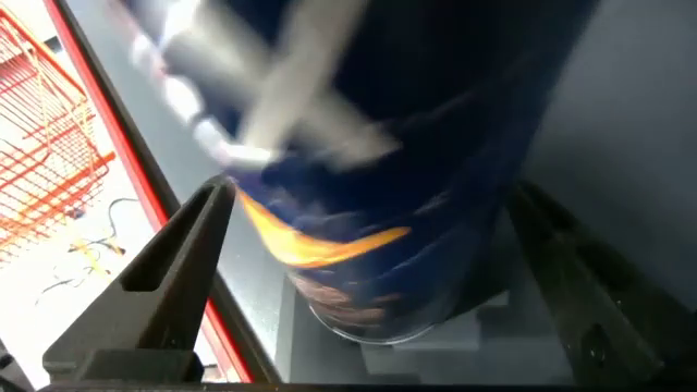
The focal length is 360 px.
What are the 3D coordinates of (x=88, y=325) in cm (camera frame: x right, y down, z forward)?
(-5.0, 2.5, 6.8)

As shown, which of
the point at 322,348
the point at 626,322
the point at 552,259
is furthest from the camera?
the point at 322,348

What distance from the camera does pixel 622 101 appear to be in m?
0.182

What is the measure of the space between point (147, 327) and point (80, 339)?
0.45 inches

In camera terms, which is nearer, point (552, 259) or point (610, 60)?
point (552, 259)

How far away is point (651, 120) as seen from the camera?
175mm

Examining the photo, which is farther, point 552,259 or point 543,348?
point 543,348

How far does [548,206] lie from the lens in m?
0.102

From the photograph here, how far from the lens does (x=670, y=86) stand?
182 millimetres

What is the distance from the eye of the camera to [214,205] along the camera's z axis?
0.338 feet

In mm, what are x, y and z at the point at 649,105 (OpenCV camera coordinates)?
(152, -45, 179)

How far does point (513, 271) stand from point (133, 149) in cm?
21.7

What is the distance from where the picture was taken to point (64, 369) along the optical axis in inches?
2.43

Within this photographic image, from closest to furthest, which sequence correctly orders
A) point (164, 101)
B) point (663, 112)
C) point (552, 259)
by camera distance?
point (552, 259) → point (663, 112) → point (164, 101)

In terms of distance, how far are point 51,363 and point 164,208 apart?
140 mm

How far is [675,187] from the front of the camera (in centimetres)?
15.6

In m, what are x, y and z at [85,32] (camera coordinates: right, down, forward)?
(-0.203, -0.127, 0.278)

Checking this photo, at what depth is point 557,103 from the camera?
0.187 meters

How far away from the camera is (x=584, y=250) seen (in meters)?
0.087

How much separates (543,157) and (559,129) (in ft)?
0.065

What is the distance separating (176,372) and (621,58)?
247mm

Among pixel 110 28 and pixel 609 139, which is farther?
pixel 110 28
